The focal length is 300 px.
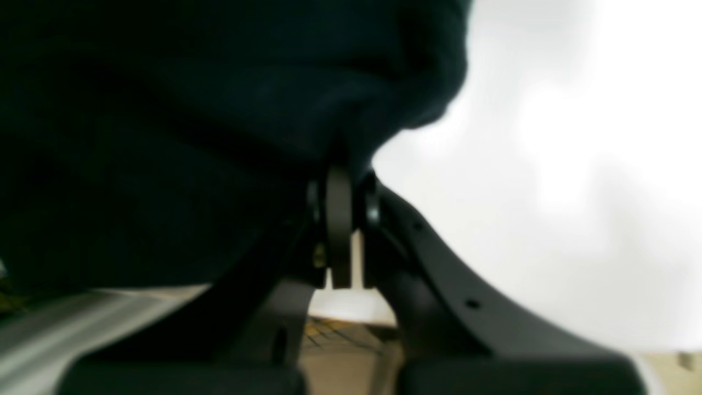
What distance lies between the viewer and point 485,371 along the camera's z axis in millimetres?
38

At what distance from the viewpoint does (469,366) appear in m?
0.04

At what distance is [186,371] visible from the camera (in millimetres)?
39
